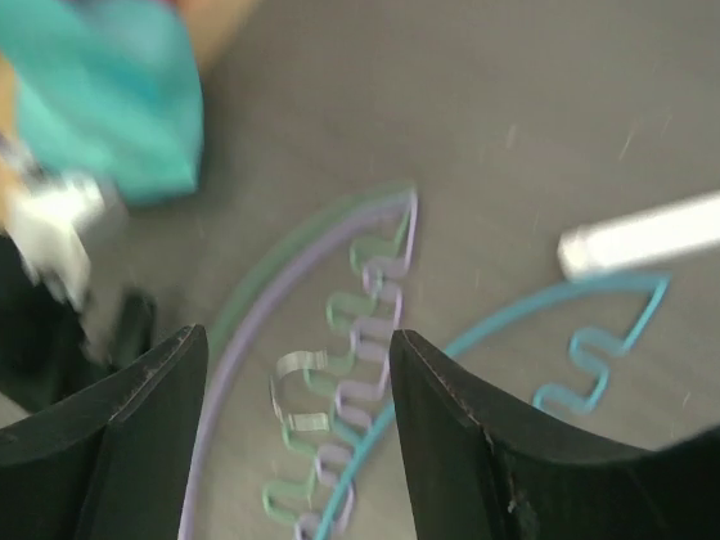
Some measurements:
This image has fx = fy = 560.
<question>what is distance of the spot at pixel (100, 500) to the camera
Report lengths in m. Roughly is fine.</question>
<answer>0.07 m</answer>
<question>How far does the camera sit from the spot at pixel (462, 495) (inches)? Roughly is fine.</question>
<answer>3 in</answer>
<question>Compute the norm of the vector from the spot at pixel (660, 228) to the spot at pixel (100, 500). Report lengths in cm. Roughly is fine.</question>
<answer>41 cm</answer>
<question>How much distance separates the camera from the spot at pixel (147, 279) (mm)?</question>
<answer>466 mm</answer>
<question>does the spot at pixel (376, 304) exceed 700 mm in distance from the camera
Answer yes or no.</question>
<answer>no</answer>
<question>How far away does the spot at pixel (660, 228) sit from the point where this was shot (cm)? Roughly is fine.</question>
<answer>40 cm</answer>
